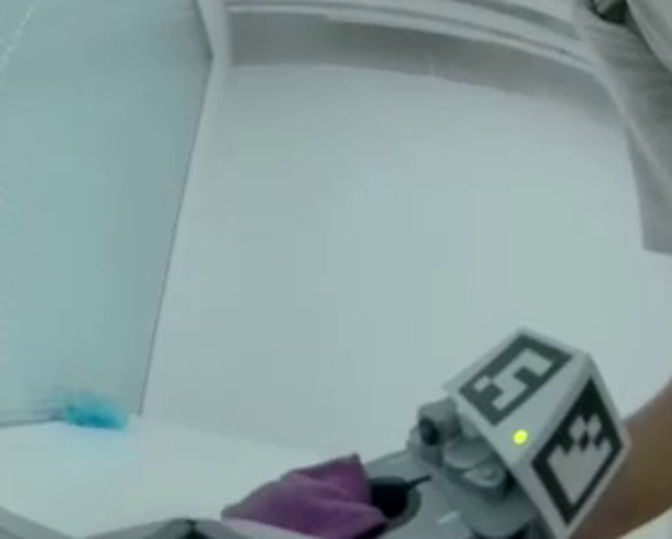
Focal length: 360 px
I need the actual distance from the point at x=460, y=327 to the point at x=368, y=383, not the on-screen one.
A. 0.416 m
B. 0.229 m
A
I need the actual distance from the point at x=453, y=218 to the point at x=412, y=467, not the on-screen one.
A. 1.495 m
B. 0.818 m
A
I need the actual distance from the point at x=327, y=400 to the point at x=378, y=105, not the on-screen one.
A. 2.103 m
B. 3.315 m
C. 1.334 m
C
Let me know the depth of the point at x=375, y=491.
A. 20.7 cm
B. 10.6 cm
A
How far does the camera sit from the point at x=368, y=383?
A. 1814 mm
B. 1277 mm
B
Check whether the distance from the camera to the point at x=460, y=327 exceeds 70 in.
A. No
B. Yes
A
